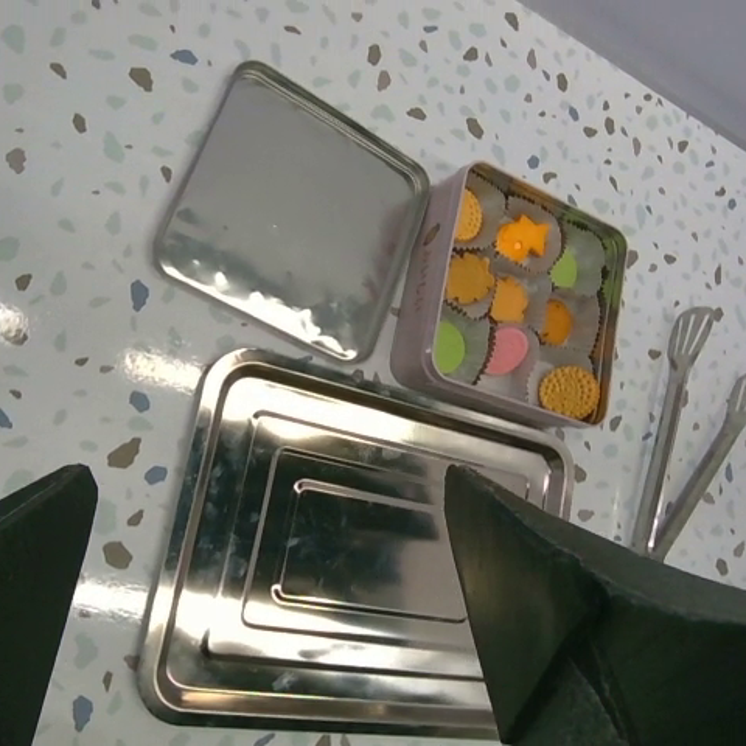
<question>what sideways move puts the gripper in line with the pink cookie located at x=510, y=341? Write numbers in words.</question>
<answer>seven inches to the right</answer>
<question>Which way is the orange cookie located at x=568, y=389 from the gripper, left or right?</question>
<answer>right</answer>
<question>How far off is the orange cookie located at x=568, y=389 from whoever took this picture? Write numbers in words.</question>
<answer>twenty-one inches</answer>
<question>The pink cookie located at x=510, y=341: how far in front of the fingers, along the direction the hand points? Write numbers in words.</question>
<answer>eleven inches</answer>
